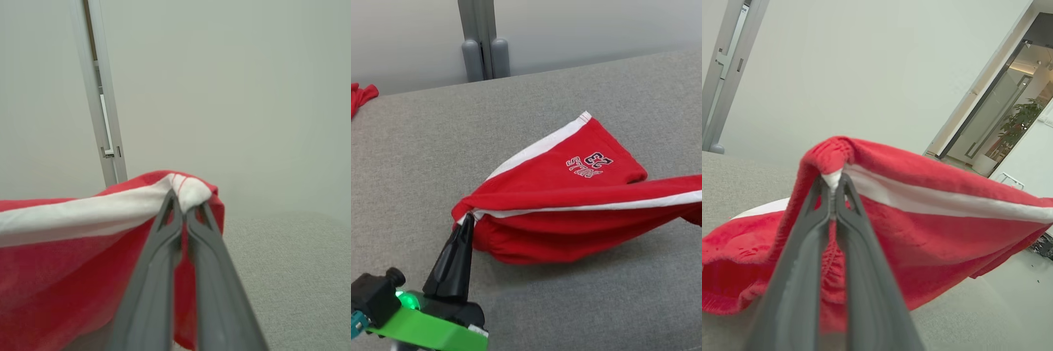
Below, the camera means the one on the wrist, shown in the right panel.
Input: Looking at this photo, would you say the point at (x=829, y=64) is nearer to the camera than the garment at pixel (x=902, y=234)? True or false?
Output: false
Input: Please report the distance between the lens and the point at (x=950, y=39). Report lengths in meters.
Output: Roughly 0.95 m.
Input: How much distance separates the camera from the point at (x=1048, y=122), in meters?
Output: Close to 3.81 m.
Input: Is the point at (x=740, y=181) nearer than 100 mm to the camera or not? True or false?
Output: false
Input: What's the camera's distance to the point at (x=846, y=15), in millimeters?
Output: Somewhere near 663 mm.
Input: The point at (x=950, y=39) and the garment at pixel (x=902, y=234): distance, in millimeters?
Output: Close to 1016 mm.
